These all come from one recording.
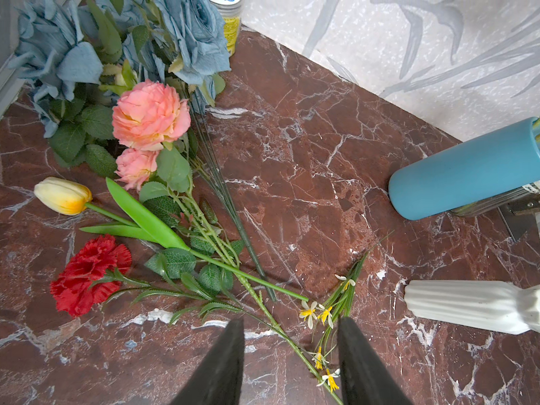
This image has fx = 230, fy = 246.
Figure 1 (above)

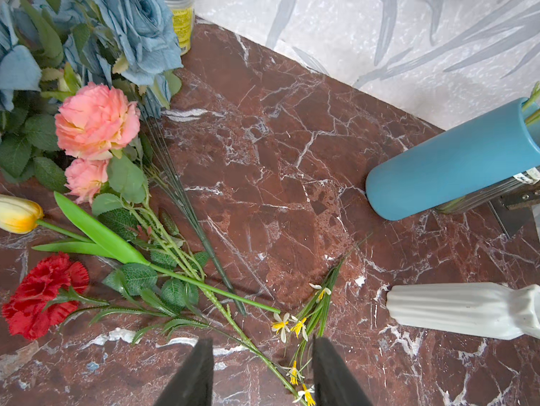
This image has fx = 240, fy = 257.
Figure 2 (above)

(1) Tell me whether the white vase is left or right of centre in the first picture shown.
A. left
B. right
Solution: B. right
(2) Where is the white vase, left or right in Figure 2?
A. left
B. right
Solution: B. right
